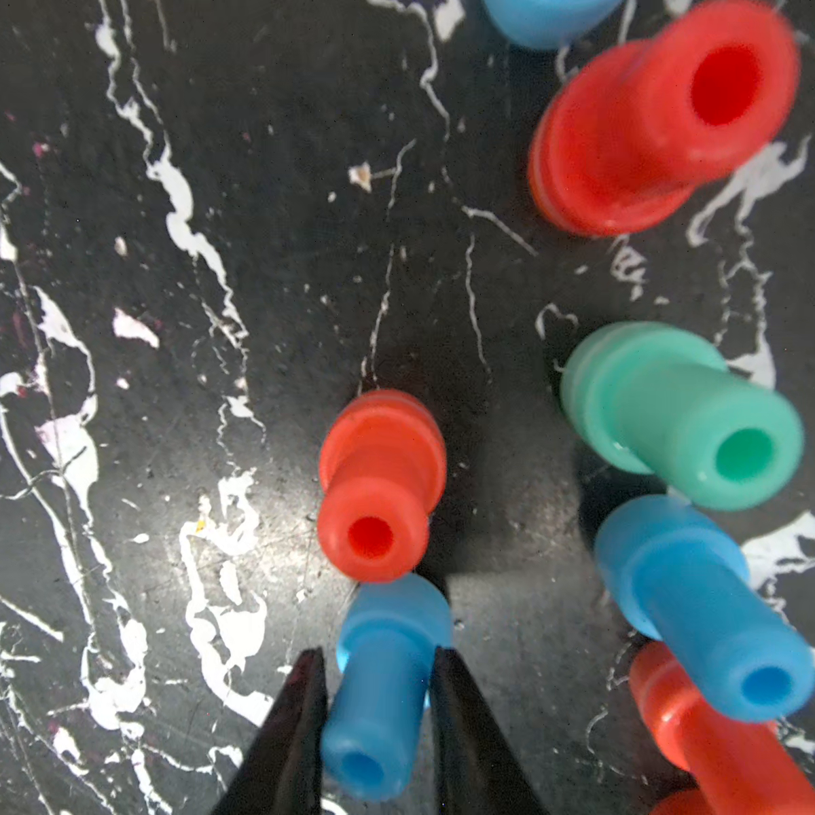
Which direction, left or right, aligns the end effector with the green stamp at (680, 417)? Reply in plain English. Going by the photo, right.
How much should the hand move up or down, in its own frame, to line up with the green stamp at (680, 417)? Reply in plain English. Go 58 millimeters up.
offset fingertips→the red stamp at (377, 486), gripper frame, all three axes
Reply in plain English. It needs 1 millimeter left, 47 millimeters up and 4 millimeters back.
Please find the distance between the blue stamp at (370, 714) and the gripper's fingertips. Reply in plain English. It's 19 millimeters.
